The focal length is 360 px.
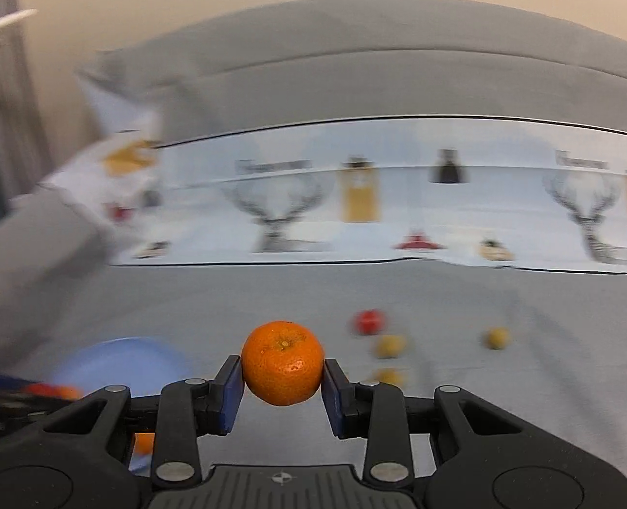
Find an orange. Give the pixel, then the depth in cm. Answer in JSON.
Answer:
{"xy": [283, 363], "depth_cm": 12.6}

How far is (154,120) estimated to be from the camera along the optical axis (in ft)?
2.06

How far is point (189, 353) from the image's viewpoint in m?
0.42

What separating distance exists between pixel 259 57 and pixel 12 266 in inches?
21.31

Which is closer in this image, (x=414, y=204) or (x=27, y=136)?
(x=414, y=204)

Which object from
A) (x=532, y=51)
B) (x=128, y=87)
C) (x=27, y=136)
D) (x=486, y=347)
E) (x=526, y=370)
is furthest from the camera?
(x=27, y=136)

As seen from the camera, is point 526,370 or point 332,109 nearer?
point 526,370

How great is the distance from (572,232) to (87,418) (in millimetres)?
737

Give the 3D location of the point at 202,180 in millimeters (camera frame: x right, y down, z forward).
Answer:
(-217, -149, 690)

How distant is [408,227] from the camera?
636 millimetres

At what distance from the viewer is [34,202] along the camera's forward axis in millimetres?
485

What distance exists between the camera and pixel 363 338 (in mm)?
430

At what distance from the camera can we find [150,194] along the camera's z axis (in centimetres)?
70.0

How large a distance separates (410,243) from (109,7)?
94.4 centimetres

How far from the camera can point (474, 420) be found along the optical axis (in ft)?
0.26

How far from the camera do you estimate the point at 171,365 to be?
0.38 meters

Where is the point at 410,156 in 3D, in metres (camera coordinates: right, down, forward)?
(0.173, -0.175, 0.617)

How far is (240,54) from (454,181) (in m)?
0.45
